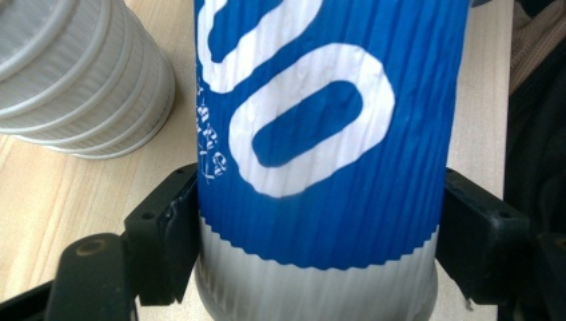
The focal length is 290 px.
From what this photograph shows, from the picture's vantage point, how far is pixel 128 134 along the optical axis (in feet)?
0.471

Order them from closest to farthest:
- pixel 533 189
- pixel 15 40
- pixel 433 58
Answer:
1. pixel 433 58
2. pixel 15 40
3. pixel 533 189

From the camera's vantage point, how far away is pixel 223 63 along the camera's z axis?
0.173 feet

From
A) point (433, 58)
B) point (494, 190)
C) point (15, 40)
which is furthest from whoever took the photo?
point (494, 190)

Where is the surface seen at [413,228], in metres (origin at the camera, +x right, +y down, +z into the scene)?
(0.026, 0.013, 0.058)

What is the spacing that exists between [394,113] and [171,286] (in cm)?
6.1

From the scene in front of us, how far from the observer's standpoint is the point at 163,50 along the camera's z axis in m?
0.172

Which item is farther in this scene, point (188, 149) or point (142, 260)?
point (188, 149)

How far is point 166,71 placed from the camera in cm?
15.7

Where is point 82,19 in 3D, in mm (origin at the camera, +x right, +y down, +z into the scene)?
(-67, -47, 96)

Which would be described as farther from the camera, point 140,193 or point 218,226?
point 140,193

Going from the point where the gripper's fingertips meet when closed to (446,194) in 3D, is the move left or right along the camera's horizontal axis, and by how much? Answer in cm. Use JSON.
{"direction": "right", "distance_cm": 3.1}

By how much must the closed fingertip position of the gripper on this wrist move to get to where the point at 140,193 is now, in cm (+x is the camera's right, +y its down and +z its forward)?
(-8.5, 1.0, 4.0)

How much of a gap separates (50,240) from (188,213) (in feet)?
0.415

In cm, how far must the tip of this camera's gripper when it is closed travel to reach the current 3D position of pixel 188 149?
7.7

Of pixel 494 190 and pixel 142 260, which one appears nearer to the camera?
pixel 142 260

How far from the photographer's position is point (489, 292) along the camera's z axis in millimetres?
64

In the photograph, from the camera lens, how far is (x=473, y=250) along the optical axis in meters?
0.062

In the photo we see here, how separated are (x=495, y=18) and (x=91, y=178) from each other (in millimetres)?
249

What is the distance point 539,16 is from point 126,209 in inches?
11.96

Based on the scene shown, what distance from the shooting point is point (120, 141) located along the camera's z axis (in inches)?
5.70

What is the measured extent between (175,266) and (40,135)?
98 millimetres

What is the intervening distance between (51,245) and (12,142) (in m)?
0.064

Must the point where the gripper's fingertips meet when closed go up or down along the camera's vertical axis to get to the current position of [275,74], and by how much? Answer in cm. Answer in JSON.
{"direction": "up", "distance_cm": 2.2}

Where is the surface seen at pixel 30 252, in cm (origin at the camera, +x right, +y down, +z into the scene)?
(-13.1, 4.7, 14.9)

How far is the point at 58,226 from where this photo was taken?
0.151 m

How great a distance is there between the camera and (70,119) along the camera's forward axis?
11.3 cm
